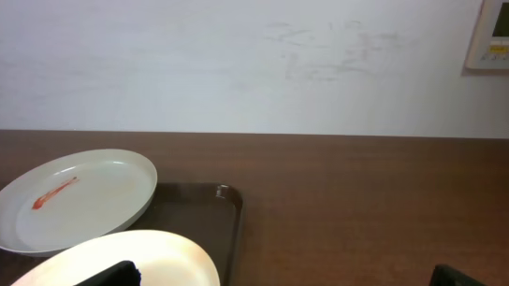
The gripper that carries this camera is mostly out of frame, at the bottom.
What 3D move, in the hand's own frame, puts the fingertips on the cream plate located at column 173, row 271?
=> left: 11.1 cm, down: 15.1 cm, forward: 16.1 cm
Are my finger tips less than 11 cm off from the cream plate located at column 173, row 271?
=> no
